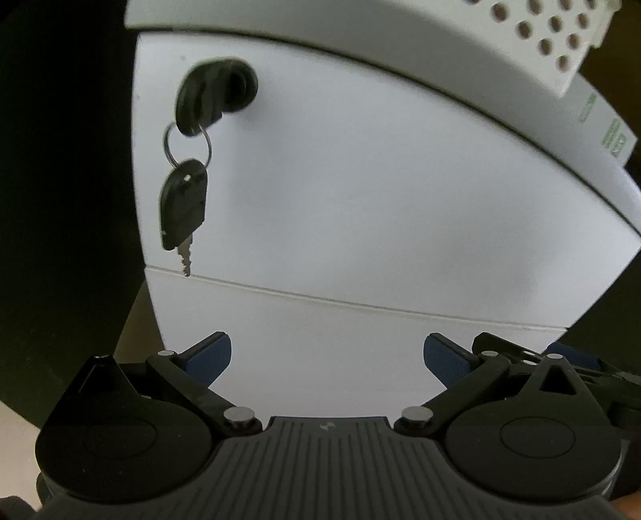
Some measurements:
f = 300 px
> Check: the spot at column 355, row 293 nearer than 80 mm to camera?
No.
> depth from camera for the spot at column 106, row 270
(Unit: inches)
The depth is 16.6 in.
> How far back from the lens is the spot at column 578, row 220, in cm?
14.9 cm, roughly.
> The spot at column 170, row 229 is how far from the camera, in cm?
Maybe 9.3 cm.
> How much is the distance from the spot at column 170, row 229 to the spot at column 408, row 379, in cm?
Somewhere around 27.8 cm.
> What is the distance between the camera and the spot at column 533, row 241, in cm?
Depth: 16.2 cm.
